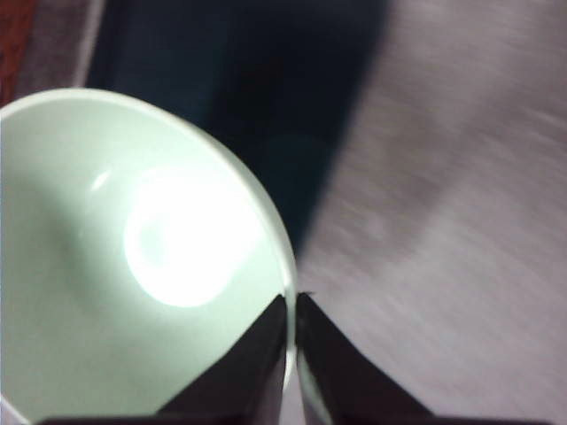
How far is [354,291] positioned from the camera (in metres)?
0.222

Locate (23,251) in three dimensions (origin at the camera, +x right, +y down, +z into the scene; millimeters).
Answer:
(-104, 16, 157)

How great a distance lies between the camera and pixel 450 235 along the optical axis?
20.5 centimetres

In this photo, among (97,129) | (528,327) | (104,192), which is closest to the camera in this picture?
(97,129)

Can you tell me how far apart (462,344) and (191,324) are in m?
0.139

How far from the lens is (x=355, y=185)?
0.214 meters

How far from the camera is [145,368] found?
167mm

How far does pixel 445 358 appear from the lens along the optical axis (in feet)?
0.702

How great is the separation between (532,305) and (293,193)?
5.20 inches

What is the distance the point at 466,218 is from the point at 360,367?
144mm

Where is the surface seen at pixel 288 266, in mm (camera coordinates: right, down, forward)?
(-1, 16, 116)

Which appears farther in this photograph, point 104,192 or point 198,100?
point 198,100

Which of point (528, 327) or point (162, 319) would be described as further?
point (528, 327)

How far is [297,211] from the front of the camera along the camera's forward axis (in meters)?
0.220

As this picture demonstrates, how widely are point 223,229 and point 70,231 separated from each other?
0.065 meters

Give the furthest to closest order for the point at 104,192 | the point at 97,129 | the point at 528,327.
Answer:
the point at 528,327, the point at 104,192, the point at 97,129

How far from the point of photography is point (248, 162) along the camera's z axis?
22.3 cm

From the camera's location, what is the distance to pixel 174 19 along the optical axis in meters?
0.222

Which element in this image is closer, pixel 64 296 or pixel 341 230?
pixel 64 296

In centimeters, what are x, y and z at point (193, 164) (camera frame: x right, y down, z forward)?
(-3.8, -1.8, 15.5)

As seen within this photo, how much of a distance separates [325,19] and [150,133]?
113mm

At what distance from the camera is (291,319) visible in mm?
119

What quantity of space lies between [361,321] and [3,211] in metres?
0.175
